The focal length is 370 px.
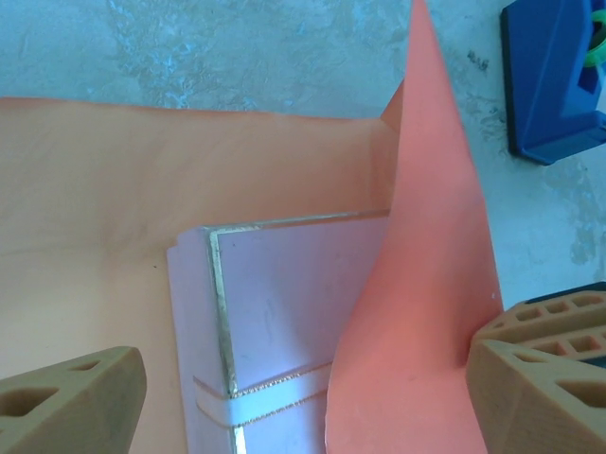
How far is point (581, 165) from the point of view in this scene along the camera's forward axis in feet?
1.343

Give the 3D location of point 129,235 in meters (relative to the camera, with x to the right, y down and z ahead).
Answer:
(-0.077, 0.005, 0.166)

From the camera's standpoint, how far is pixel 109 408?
7.9 cm

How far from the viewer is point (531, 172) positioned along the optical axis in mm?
352

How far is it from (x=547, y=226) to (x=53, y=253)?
15.68 inches

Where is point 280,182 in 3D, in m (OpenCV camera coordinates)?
(-0.010, -0.024, 0.210)

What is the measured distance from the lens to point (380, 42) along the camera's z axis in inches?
10.50

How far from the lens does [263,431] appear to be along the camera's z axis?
116 millimetres

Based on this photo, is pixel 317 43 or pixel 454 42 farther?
pixel 454 42

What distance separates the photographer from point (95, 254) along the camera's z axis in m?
0.158

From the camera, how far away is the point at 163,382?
0.165m

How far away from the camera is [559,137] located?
0.305 m

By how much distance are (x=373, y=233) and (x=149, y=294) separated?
10.4 cm

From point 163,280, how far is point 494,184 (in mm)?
281

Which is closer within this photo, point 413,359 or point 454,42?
point 413,359

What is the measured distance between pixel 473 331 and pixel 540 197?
9.98 inches

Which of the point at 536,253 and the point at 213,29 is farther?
the point at 536,253
